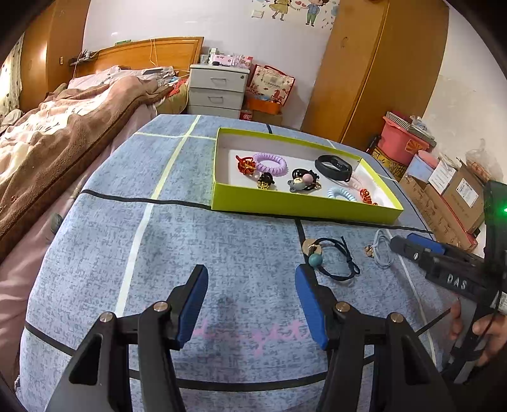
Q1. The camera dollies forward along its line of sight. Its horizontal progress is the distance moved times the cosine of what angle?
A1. 40°

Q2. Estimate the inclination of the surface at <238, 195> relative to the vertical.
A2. 1°

